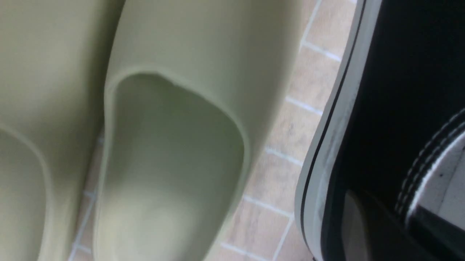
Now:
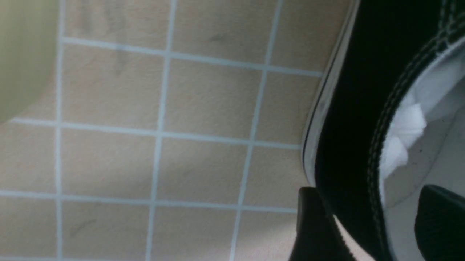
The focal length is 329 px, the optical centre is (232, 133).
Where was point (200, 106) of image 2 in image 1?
out of view
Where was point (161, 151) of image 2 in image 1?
out of view
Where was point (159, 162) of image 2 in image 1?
out of view
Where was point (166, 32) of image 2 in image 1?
[278, 246]
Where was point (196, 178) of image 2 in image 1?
out of view
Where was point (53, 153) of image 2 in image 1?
out of view
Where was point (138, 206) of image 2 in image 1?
out of view
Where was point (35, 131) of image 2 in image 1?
out of view
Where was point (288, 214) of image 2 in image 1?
out of view
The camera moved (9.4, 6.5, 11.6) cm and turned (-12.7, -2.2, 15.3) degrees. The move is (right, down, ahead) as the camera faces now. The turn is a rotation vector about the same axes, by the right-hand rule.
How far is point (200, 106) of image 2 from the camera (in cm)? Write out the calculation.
Same point in image 1: out of view, so can't triangulate
Estimated depth ≈ 17.0 cm
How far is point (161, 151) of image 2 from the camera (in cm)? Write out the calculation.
Same point in image 1: out of view, so can't triangulate
Estimated depth ≈ 17.6 cm
